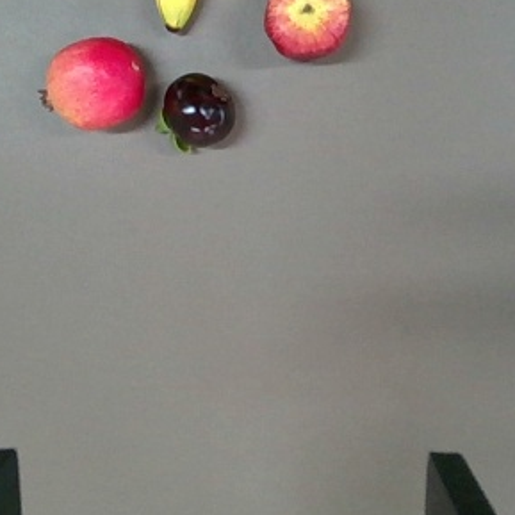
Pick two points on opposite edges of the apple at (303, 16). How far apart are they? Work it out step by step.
Physical size: about 6.3 cm
Opposite edges: (266, 16), (348, 16)
Apparent size = 348 - 266 = 82 px
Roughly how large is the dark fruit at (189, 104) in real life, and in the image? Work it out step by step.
Physical size: about 6.0 cm
Opposite edges: (171, 84), (221, 139)
Apparent size = sqrt((221 - 171)^2 + (139 - 84)^2) = 74 px
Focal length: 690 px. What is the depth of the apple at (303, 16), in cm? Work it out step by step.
Depth = focal length * physical size / apparent size = 690 * 6.3 / 82 = 53.0 cm
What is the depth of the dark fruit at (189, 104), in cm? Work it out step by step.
Depth = focal length * physical size / apparent size = 690 * 6.0 / 74 = 55.9 cm
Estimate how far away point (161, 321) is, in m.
0.64
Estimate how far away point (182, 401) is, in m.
0.65
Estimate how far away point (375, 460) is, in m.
0.65
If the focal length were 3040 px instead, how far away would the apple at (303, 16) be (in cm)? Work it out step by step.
Depth = focal length * physical size / apparent size = 3040 * 6.3 / 82 = 233.6 cm
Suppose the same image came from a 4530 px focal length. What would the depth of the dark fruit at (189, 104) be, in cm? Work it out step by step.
Depth = focal length * physical size / apparent size = 4530 * 6.0 / 74 = 367.3 cm
